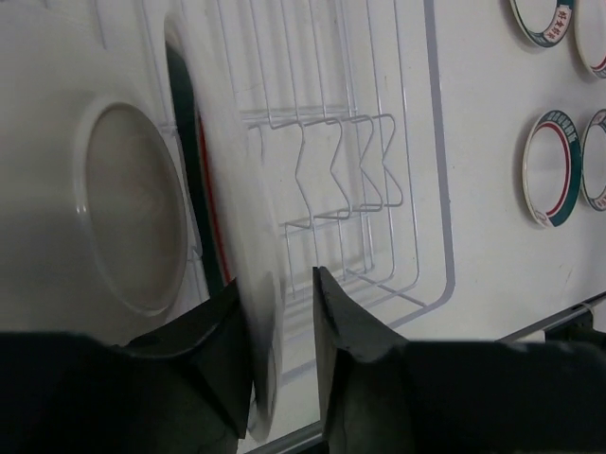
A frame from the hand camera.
Query: Compare the depth of the point at (x=425, y=72) and the point at (x=291, y=42). Which is farther?
Result: The point at (x=425, y=72).
Query: Tell me how far into the scene the point at (x=302, y=203) sits, measured from the camera.
Result: 380 mm.
Query: Which has the larger distance to the camera, the point at (x=580, y=321) or the point at (x=294, y=431)?
Result: The point at (x=580, y=321).
Query: Check whether the distance from the camera to the point at (x=311, y=56) exceeds 800 mm.
Result: No.
Query: The point at (x=603, y=269) — depth?
Result: 813 mm.
Query: For the log: distance between the point at (x=294, y=431) and the point at (x=302, y=203)?
Result: 245 mm.
